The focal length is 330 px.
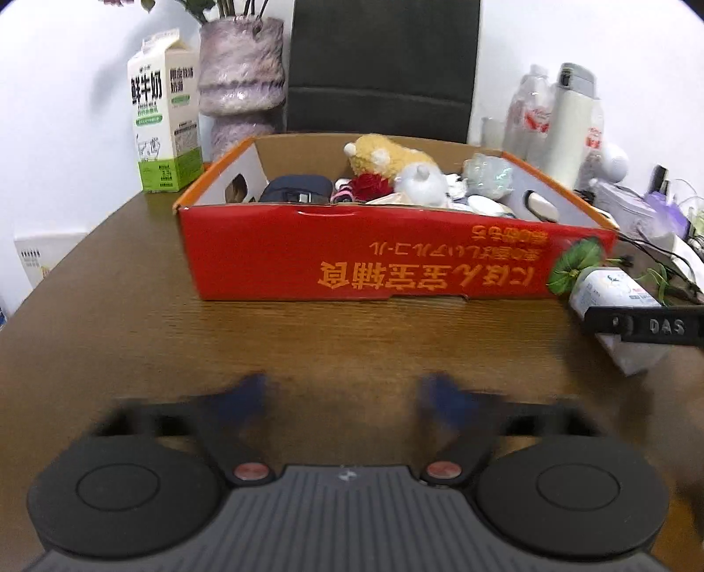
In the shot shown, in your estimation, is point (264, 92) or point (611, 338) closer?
point (611, 338)

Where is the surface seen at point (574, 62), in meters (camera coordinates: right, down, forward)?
(0.409, -0.423, 0.375)

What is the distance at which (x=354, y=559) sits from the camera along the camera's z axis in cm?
3.8

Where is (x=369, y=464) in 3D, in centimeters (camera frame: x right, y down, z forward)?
(0.9, 7.5, 13.1)

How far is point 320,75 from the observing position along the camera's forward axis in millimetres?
361

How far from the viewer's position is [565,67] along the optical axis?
0.979 feet

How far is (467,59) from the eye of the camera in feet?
1.08

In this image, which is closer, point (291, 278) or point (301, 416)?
point (301, 416)

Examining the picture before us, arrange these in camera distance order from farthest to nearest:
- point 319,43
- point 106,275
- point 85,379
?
point 319,43 > point 106,275 > point 85,379

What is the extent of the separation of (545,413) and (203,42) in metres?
0.52

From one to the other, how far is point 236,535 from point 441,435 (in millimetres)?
124

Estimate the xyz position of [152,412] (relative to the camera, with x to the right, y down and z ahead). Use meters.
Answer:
(-0.057, 0.034, 0.078)

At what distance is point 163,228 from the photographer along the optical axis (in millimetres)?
300

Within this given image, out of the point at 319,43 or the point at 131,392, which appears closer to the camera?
the point at 131,392

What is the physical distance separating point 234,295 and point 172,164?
0.912 feet

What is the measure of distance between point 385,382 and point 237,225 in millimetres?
118

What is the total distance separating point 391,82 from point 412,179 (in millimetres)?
193

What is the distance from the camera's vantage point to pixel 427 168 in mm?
275

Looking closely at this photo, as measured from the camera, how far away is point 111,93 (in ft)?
1.40

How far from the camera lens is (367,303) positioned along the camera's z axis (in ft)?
0.72

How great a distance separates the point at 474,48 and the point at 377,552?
0.48m

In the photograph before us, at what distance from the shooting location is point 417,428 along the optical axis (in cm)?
14.8

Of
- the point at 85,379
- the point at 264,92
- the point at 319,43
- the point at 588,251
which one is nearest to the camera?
the point at 85,379
